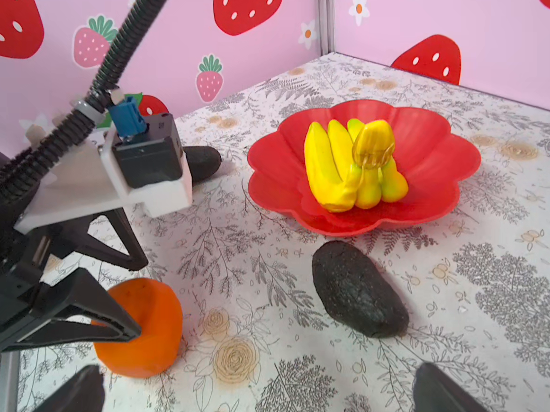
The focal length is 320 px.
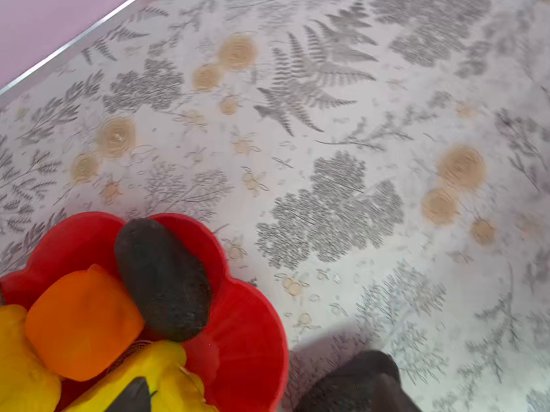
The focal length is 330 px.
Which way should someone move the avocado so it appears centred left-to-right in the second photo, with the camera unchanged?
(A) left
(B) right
B
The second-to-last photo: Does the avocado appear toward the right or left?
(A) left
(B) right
B
